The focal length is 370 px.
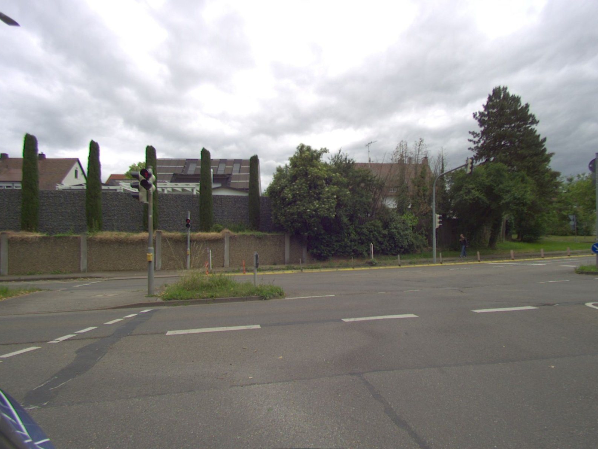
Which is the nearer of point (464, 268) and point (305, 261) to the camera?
point (464, 268)

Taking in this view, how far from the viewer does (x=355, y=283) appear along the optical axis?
43.0 ft

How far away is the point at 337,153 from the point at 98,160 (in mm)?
15829

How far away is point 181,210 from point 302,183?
350 inches

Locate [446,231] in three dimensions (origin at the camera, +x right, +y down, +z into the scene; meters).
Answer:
(13.42, 0.58, 33.65)

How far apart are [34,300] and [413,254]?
82.7 ft

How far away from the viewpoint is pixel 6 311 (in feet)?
29.0

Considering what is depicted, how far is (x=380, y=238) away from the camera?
2766 centimetres

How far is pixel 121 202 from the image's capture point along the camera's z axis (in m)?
25.6

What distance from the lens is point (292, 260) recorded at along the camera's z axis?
83.4 feet

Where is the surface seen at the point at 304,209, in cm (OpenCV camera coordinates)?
(37, -91, 2395)

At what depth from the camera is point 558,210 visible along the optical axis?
50.2m

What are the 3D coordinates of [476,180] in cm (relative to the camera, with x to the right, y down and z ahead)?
(1418, -338, 2948)

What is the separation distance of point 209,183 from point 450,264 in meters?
16.6

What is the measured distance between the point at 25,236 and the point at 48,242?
4.22 feet

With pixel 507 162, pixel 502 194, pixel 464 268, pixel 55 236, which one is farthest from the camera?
pixel 507 162

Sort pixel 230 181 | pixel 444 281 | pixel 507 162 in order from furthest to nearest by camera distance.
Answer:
pixel 230 181 → pixel 507 162 → pixel 444 281

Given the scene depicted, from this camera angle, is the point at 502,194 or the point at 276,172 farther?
the point at 502,194

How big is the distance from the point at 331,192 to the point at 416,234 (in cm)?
1001

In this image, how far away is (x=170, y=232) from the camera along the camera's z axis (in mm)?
26227

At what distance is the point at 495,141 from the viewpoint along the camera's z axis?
34.0 metres

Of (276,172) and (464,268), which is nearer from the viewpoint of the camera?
(464,268)

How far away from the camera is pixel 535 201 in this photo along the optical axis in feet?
107
